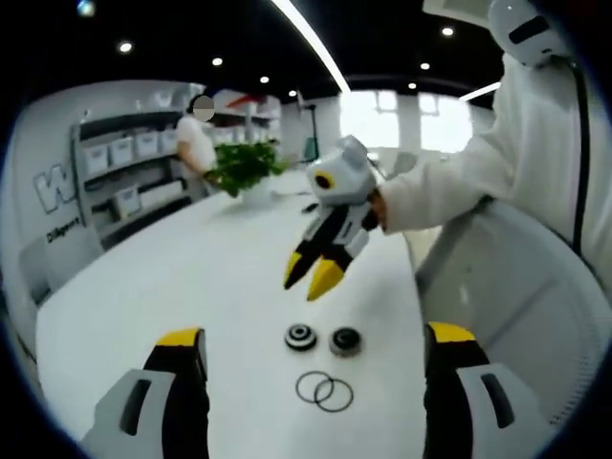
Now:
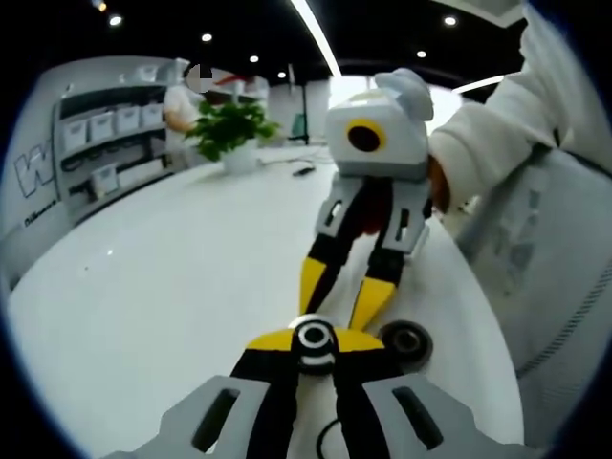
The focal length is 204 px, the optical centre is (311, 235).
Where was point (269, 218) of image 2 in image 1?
[280, 256]
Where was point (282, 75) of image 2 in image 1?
[293, 93]
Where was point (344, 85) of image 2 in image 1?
[354, 100]
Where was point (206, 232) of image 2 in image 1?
[235, 267]
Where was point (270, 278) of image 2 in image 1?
[279, 300]
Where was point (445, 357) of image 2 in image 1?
[373, 351]
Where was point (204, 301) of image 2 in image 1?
[240, 314]
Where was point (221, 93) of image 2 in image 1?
[235, 115]
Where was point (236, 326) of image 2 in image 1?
[259, 327]
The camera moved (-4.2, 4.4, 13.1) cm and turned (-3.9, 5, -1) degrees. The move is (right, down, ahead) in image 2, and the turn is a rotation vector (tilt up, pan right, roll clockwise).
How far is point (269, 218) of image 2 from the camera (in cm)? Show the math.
Match in image 1: (280, 256)
Lens distortion: small
Corrected for the turn = (280, 256) rotated by (3.9, -5, 1) degrees = (261, 242)
Shift in y = 242 - 218 = 24 px
Pixels from centre = 242 - 235 = 7 px
Depth = (focal length × move down - pixels from centre × move ahead) / shift = (204 × 4.4 - 7 × 13.1) / 24 = (897.6 - 91.7) / 24 = 805.9 / 24 = 33.6 cm
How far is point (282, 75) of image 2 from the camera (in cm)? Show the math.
Match in image 1: (293, 93)
Lens distortion: too large to triangulate
Estimated depth ≈ 396.1 cm
